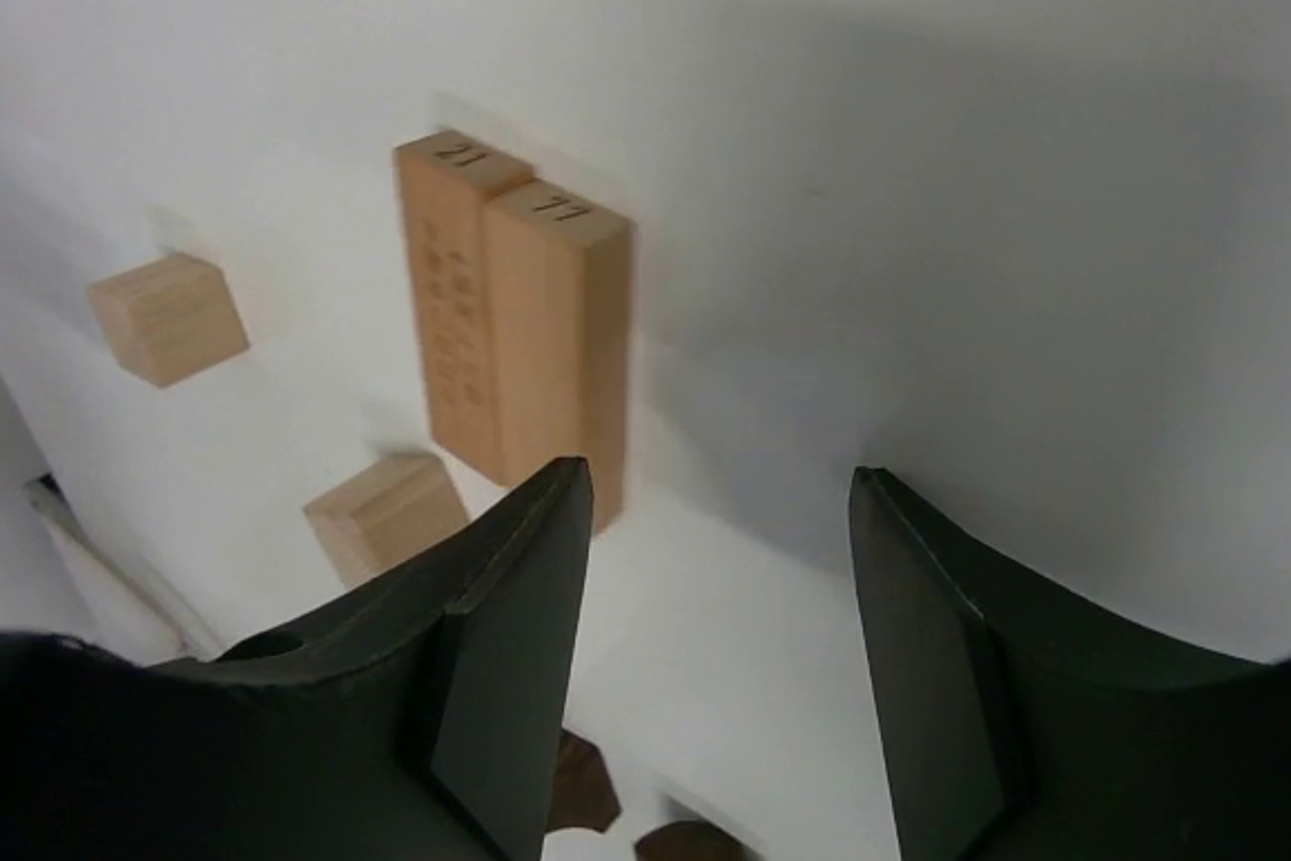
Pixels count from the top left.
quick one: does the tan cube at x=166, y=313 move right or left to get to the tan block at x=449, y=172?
right

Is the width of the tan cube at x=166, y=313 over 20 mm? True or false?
true

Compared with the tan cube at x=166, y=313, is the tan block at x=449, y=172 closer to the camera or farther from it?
closer

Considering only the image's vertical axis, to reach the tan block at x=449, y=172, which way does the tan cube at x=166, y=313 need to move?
up

